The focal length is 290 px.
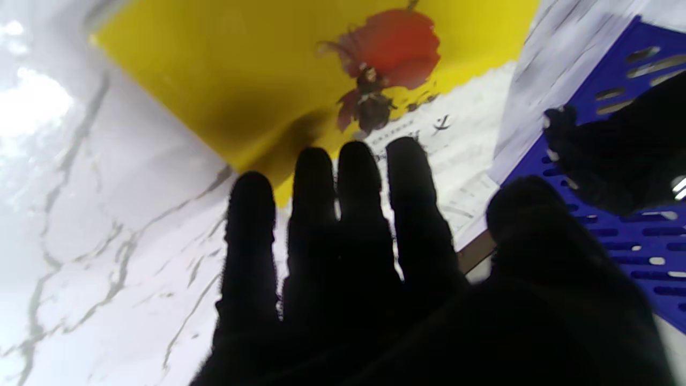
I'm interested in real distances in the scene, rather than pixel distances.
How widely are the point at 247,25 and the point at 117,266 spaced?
0.108m

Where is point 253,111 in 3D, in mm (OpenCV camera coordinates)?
(-33, -34, 119)

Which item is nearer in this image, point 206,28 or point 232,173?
point 206,28

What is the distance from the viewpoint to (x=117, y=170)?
0.324 ft

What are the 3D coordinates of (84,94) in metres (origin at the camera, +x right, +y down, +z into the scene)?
(-0.070, -0.028, 0.081)

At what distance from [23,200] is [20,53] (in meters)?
0.043

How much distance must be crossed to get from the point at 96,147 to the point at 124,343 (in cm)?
11.2

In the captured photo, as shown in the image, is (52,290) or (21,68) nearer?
(21,68)

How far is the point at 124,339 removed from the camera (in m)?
0.145

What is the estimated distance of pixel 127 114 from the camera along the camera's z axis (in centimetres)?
9.1

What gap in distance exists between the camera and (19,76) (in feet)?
0.230

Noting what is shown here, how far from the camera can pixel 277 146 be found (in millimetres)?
136

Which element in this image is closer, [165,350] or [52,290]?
[52,290]

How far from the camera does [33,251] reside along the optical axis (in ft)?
0.312

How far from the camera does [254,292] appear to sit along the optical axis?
3.20 inches

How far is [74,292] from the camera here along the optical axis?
0.113 m
